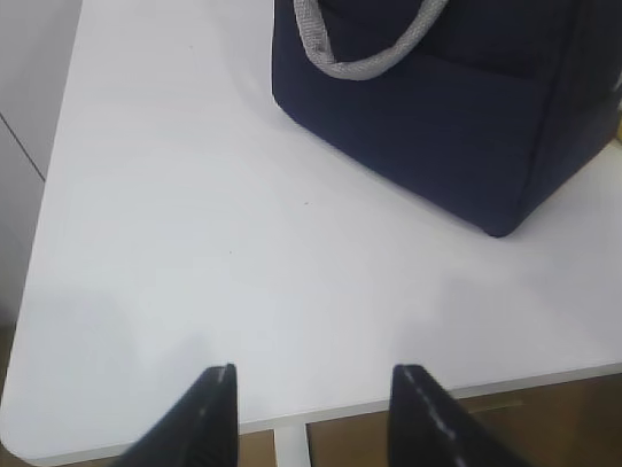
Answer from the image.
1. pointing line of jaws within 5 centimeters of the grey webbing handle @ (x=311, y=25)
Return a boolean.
False
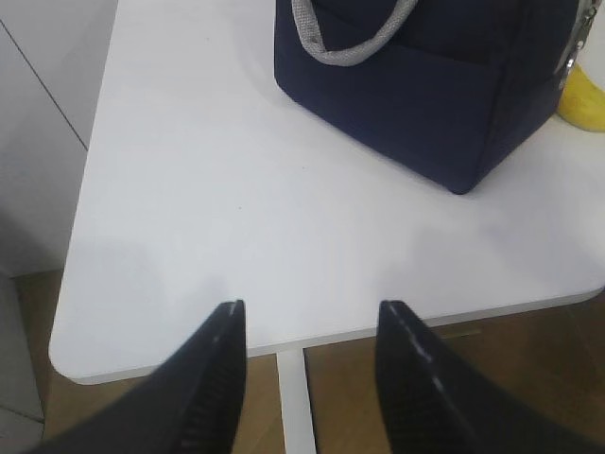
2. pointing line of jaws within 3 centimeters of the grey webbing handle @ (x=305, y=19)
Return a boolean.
False
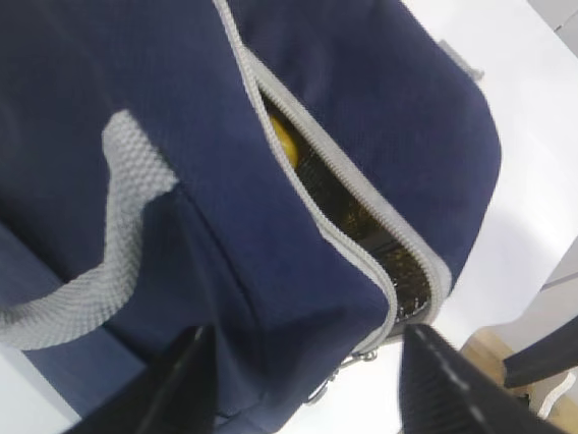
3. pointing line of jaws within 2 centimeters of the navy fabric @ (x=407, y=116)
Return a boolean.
False
